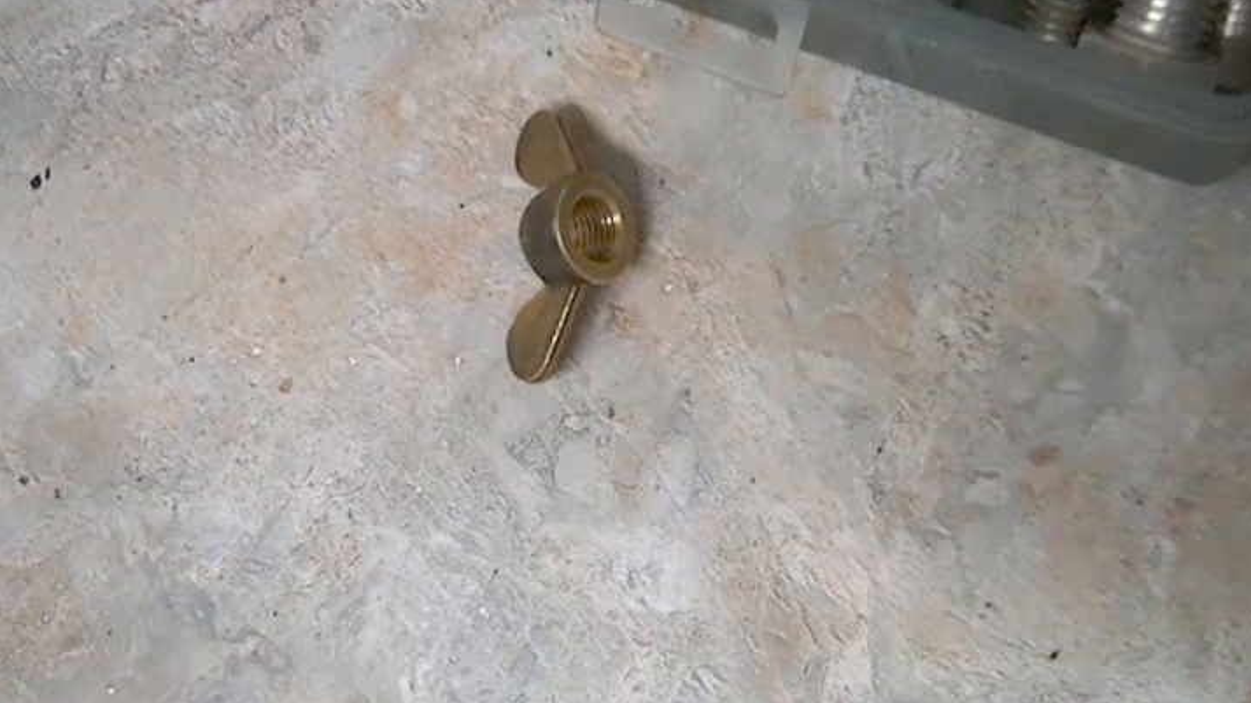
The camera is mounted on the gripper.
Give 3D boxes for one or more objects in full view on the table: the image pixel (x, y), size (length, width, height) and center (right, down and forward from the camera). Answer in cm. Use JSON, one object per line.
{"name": "brass wing nut", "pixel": [580, 230], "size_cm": [5.6, 2.8, 2.3], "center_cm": [-1.3, -2.4, 26.2]}

